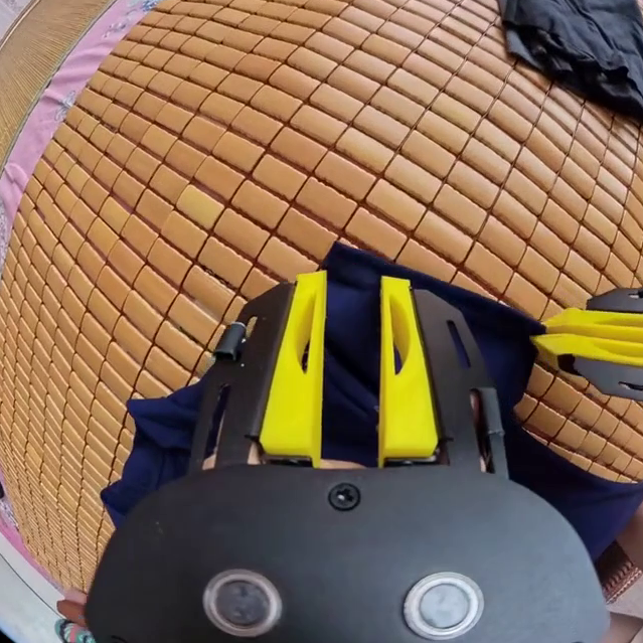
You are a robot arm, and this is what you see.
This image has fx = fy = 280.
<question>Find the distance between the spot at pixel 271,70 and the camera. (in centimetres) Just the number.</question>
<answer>20</answer>
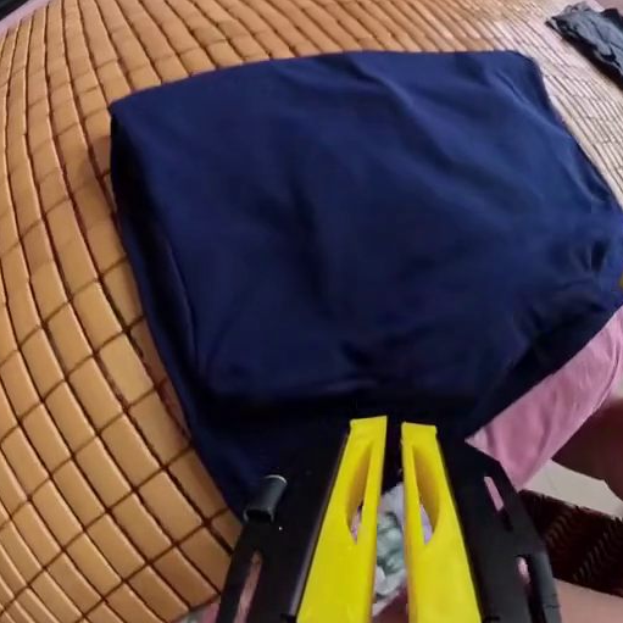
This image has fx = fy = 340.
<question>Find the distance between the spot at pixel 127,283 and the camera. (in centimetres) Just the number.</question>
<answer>25</answer>
